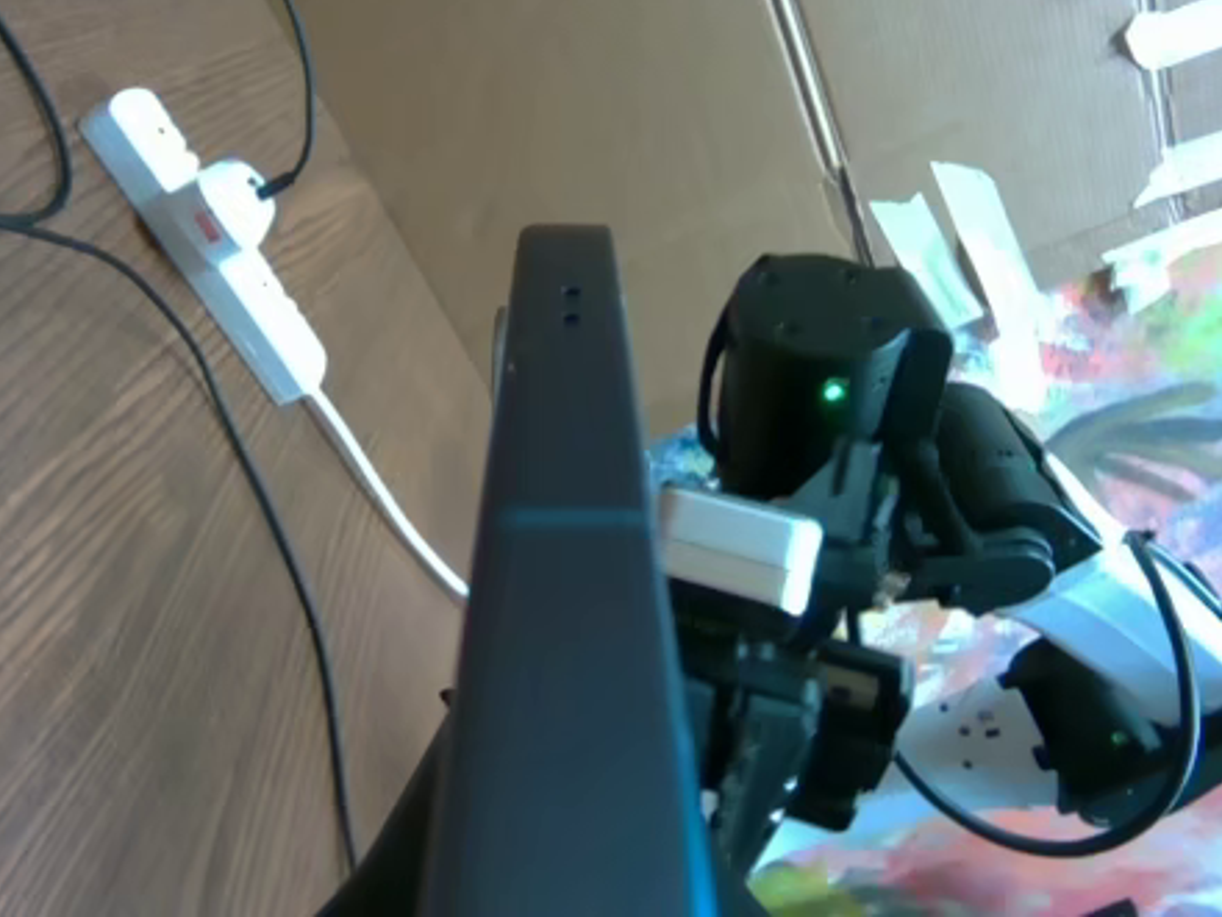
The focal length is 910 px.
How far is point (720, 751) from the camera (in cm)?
25.3
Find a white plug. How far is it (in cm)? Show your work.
Pixel: (206, 212)
Endpoints: (125, 91), (324, 369)
Size in pixels = √((324 − 125)² + (369 − 91)²) = 342 px
Actual size ≈ 20.0 cm
Depth = focal length × actual size / size in pixels = 910 × 20.0 / 342 = 53.2 cm
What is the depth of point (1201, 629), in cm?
41.5
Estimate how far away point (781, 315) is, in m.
0.29
